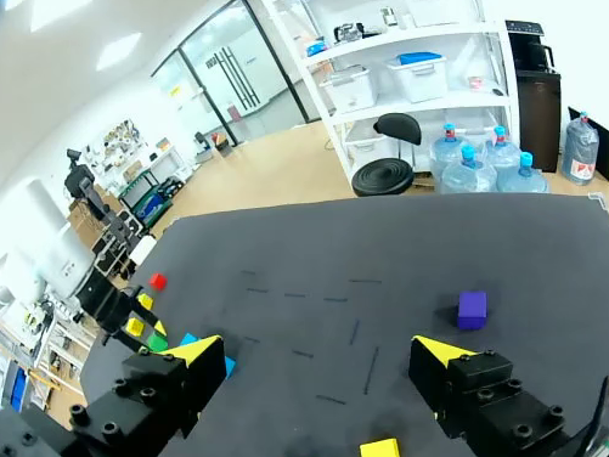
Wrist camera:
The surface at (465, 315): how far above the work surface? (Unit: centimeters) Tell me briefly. The surface at (465, 315) is 2.8 centimetres above the work surface.
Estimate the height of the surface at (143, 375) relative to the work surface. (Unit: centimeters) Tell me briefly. Relative to the work surface, the height of the surface at (143, 375) is 23.5 centimetres.
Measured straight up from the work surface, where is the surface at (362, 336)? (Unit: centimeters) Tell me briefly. The surface at (362, 336) is 0.0 centimetres above the work surface.
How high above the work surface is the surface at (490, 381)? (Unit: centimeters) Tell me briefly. Relative to the work surface, the height of the surface at (490, 381) is 19.1 centimetres.
